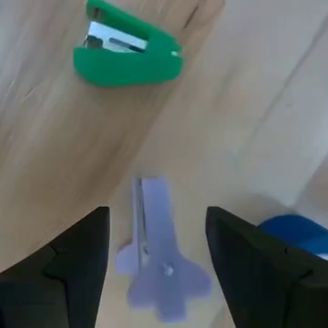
How far from the tips of my gripper is the purple staple remover located at x=153, y=246? In cm, please. Answer in JSON. Answer: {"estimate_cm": 1.2}
